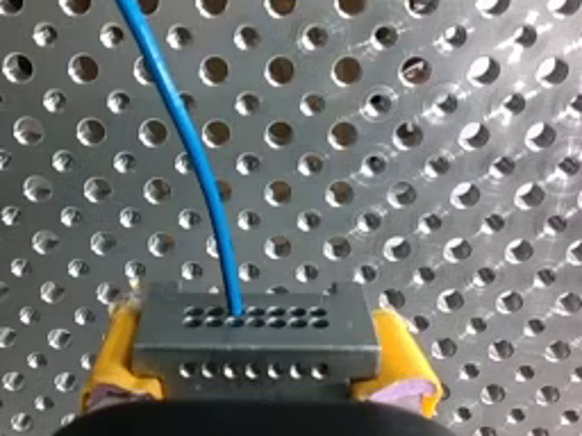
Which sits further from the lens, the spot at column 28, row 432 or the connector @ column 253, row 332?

The spot at column 28, row 432, by depth.

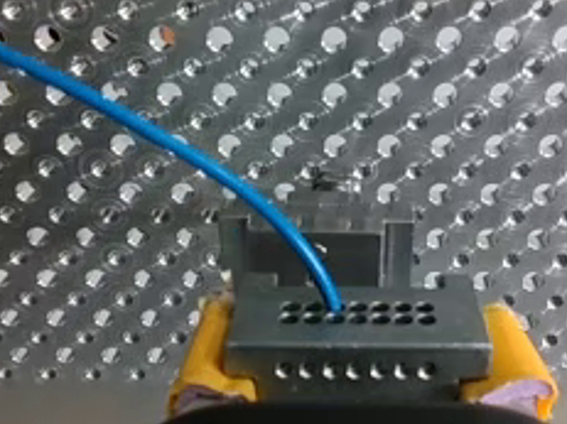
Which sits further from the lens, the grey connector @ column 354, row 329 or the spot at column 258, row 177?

The spot at column 258, row 177, by depth.

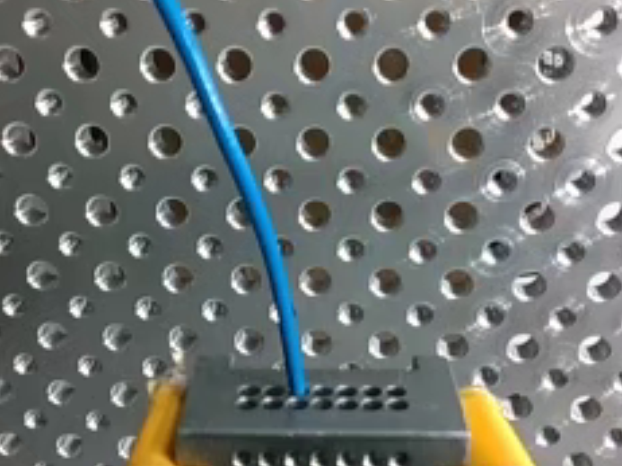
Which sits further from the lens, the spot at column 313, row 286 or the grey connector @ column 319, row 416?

The spot at column 313, row 286, by depth.

